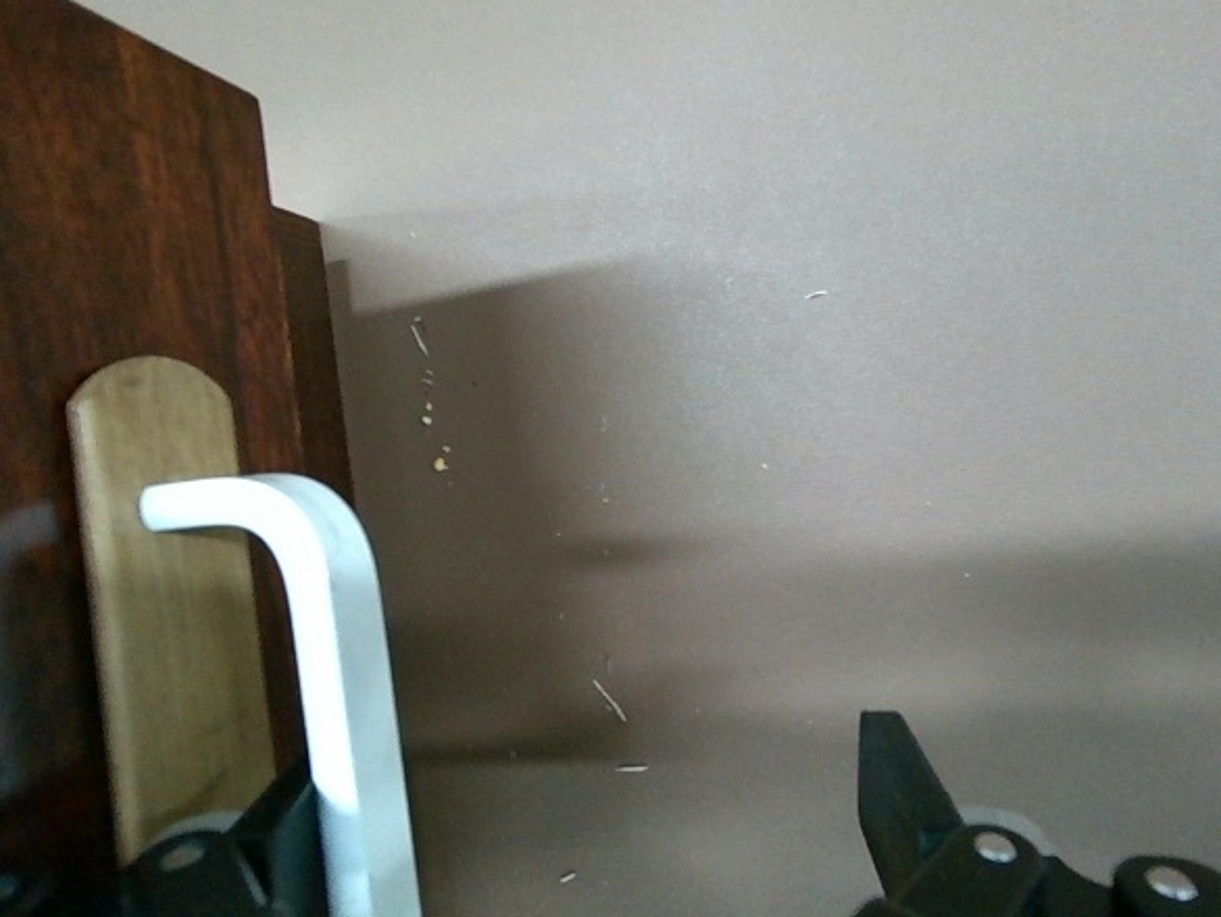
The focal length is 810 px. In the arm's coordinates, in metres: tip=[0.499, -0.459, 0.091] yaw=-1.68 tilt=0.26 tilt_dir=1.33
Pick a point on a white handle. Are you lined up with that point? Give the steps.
White handle: at (315, 690)
Going straight down, the gripper lands at: (722, 599)
Offset right in the picture ≈ -0.031 m
Offset up in the picture ≈ 0.025 m, ignoring height (the point only appears below the landing spot because of the viewpoint)
Picture right, in the arm's axes = (cos(yaw), sin(yaw)) = (cos(-1.68), sin(-1.68)) = (-0.109, -0.994)
Picture up, in the arm's axes = (-sin(yaw), cos(yaw)) = (0.994, -0.109)
Move = offset right · picture right + offset up · picture up = -0.031 · (-0.109, -0.994) + 0.025 · (0.994, -0.109) = (0.028, 0.028) m
Target = tip + move = (0.499, -0.459) + (0.028, 0.028) = (0.527, -0.431) m
Distance to move = √(0.028² + 0.028²) = 0.040 m
Lined up (within 0.02 m)? 0.040 ≥ 0.02, so no
